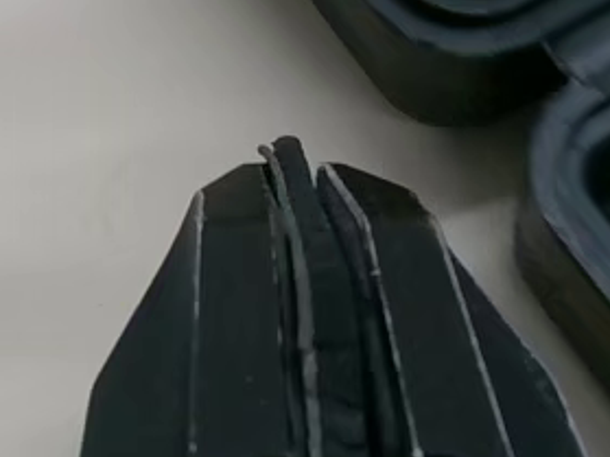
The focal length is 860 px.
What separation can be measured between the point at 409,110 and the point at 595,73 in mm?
33

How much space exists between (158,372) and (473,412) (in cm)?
2.2

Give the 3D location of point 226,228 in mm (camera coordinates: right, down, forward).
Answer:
(-7, 0, 73)

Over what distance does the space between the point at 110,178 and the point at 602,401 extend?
0.09 m

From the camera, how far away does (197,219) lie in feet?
0.25

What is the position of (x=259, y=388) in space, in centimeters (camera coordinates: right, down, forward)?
(-0.3, 1.1, 6.0)

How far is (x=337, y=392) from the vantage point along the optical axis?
0.200 ft

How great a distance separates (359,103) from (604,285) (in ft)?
0.18

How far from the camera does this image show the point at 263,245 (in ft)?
0.23

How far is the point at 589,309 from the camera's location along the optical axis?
11.8 cm

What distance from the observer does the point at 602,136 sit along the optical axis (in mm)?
121

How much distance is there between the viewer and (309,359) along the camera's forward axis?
6.2 centimetres

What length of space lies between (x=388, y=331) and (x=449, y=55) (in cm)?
7.7

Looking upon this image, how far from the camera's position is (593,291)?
0.372 feet

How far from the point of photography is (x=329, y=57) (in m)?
0.15

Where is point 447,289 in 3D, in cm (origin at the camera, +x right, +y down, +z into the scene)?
(1.1, 0.5, 6.8)

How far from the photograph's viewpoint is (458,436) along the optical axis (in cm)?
5.8
